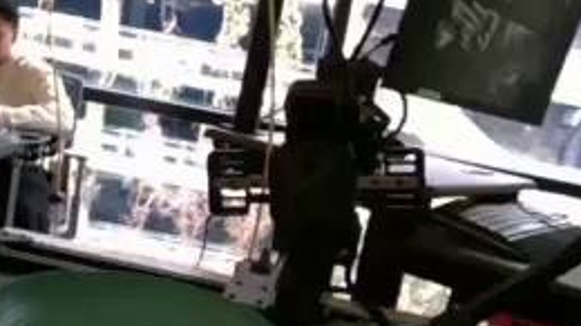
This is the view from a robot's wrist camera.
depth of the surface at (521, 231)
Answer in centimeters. 115.8 centimeters
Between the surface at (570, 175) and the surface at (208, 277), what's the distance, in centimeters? 289.4 centimeters
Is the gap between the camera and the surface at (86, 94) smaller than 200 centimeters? No
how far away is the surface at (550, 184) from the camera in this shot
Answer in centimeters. 336.8 centimeters
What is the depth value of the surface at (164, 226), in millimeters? 3182 millimeters
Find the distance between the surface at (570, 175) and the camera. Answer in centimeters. 337.8 centimeters
